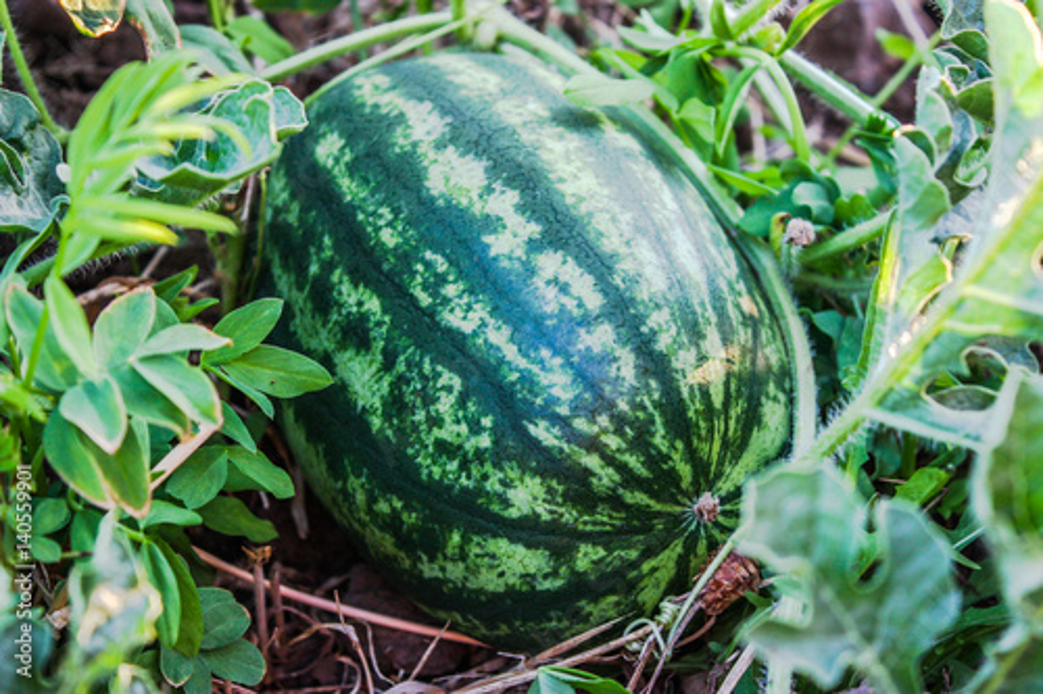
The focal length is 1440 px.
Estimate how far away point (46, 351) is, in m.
0.53
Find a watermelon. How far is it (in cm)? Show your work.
Position in the image: (518, 344)
Endpoints: (380, 69), (647, 611)
Span in pixels = sqrt((647 - 380)^2 + (611 - 69)^2) = 604 px
Actual span ≈ 26.4 cm
Depth = focal length * actual span / span in pixels = 1440 * 26.4 / 604 = 62.9 cm
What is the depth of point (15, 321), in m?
0.53
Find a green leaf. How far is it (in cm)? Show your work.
Position in the image: (226, 149)
Endpoints: (149, 194), (295, 98)
Span in pixels = sqrt((295 - 149)^2 + (194 - 98)^2) = 175 px
Actual span ≈ 7.1 cm
Depth = focal length * actual span / span in pixels = 1440 * 7.1 / 175 = 58.4 cm
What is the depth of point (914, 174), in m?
0.55
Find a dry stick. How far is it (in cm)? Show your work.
Position in the image: (343, 607)
Endpoints: (197, 553), (487, 647)
Span in pixels = sqrt((487 - 197)^2 + (647 - 553)^2) = 305 px
Actual span ≈ 14.6 cm
Depth = focal length * actual span / span in pixels = 1440 * 14.6 / 305 = 68.9 cm
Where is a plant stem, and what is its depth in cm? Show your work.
Position in the image: (643, 115)
Endpoints: (497, 11), (741, 211)
Span in pixels = sqrt((741 - 497)^2 + (211 - 11)^2) = 315 px
Actual span ≈ 16.0 cm
Depth = focal length * actual span / span in pixels = 1440 * 16.0 / 315 = 73.1 cm
